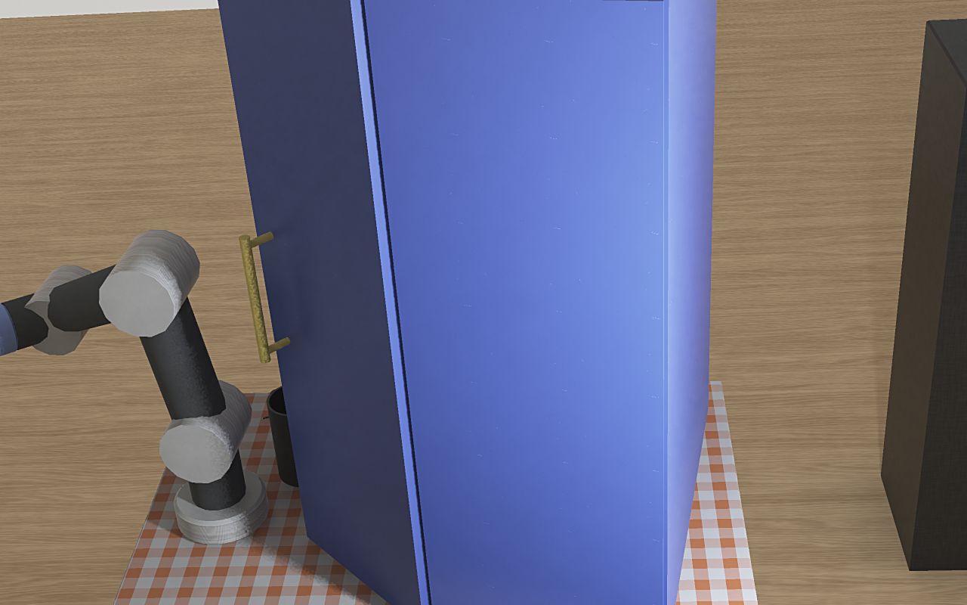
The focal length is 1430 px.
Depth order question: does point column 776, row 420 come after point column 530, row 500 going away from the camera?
yes
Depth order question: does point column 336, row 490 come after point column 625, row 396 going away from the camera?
yes
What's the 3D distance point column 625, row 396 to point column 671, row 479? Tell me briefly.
Around 0.4 ft, point to point.
